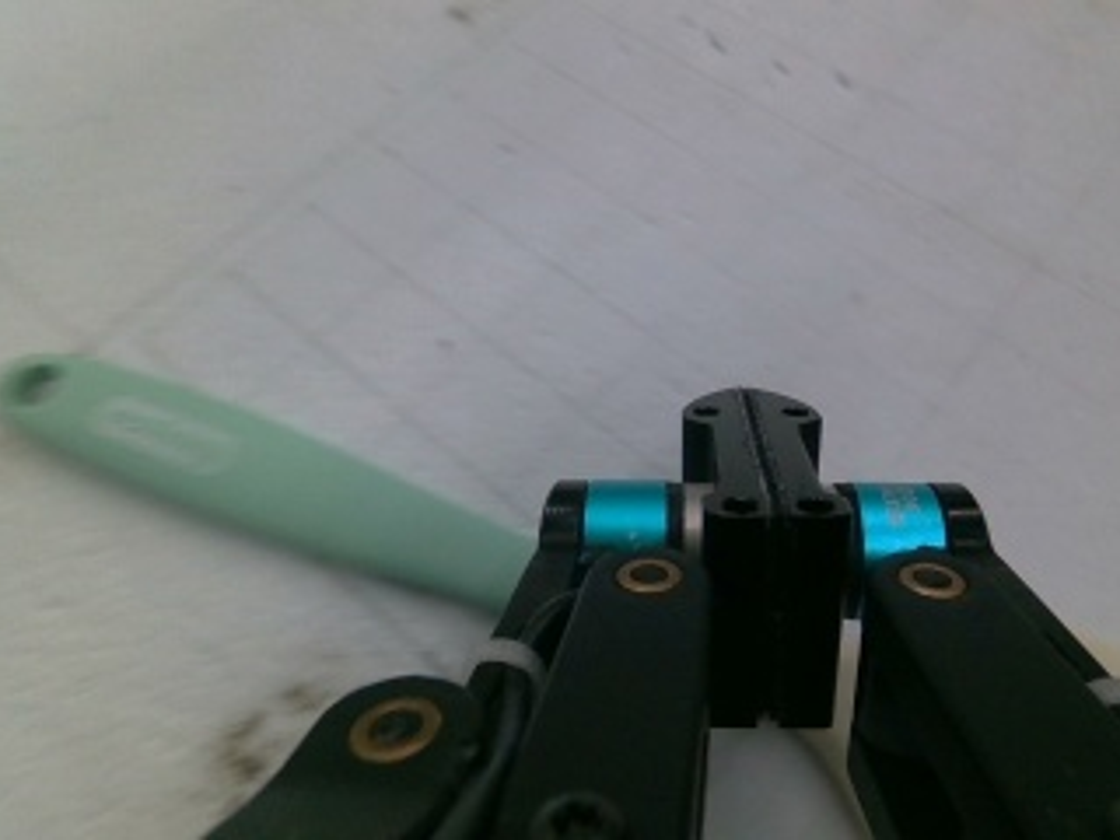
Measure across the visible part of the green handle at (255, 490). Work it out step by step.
Physical size ≈ 1.7 cm
Opposite edges: (241, 527), (279, 429)
Size in the image = sqrt((279 - 241)^2 + (527 - 429)^2) = 105 px
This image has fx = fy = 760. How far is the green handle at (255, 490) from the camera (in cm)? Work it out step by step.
Distance = focal length * physical size / size in the image = 760 * 1.7 / 105 = 12.3 cm
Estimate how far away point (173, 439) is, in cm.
12.8
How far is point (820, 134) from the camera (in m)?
0.16
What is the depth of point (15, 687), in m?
0.11
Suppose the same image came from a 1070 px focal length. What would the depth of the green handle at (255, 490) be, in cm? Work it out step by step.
Distance = focal length * physical size / size in the image = 1070 * 1.7 / 105 = 17.3 cm
